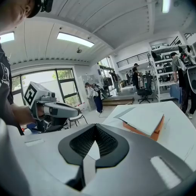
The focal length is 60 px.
farthest of the spot at 88,77 and the notebook at 146,119: The spot at 88,77.
more distant: the spot at 102,110 or the spot at 136,119: The spot at 102,110.
camera range to the spot at 149,110: 0.33 m.
